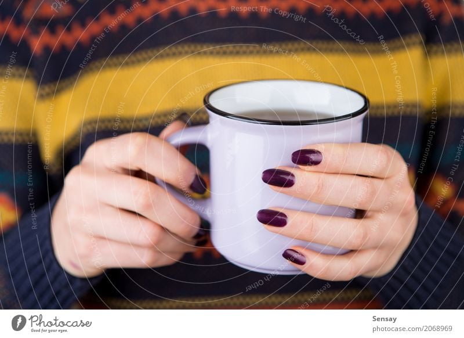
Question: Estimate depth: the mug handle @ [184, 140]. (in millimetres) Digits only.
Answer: 336

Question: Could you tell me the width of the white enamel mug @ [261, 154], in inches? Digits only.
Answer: 4

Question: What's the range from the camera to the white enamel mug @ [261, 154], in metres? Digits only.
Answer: 0.32

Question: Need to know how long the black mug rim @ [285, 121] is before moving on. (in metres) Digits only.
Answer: 0.08

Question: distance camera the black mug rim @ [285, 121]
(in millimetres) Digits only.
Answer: 304

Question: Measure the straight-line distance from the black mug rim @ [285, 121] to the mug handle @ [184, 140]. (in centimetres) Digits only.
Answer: 6

